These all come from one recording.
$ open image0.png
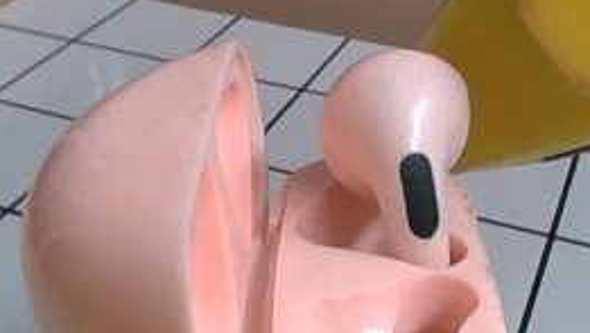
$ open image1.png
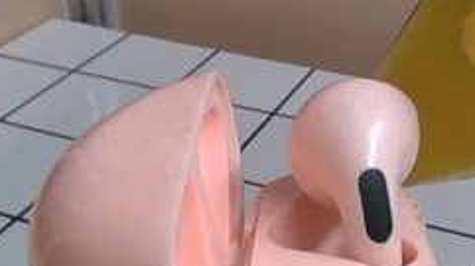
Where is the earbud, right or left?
right
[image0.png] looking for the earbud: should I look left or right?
right
